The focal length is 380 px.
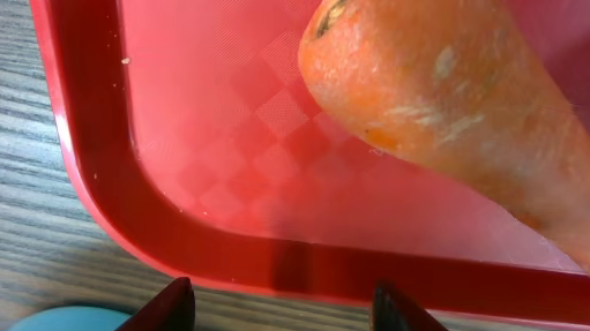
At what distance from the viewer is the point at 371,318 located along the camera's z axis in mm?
161

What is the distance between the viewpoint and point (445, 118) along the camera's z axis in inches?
2.95

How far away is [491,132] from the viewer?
0.078 metres

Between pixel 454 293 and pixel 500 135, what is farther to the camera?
pixel 454 293

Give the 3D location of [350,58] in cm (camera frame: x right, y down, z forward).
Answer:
(1.0, -2.0, 7.0)

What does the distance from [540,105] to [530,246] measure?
0.252 ft

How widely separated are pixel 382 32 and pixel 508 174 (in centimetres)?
4.5

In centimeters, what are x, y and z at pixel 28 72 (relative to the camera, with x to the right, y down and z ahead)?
(-8.3, -2.9, 11.3)

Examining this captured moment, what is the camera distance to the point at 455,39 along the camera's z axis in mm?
69

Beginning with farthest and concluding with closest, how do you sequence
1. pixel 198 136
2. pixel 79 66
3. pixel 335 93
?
pixel 198 136 > pixel 79 66 > pixel 335 93

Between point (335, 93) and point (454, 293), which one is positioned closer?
point (335, 93)

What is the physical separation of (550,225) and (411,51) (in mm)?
65

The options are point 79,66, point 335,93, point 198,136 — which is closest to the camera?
point 335,93

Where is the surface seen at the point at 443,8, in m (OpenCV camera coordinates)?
(0.027, -0.028, 0.067)

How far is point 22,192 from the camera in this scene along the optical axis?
135 mm

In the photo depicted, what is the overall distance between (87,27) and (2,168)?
72 mm

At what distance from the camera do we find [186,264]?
0.421 ft

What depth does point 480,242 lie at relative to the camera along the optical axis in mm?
136

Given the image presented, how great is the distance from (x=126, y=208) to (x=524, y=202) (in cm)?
11.6

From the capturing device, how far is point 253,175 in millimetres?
126

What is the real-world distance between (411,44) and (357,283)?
90 mm

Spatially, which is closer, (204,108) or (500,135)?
(500,135)

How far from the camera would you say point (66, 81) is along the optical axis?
0.315 ft
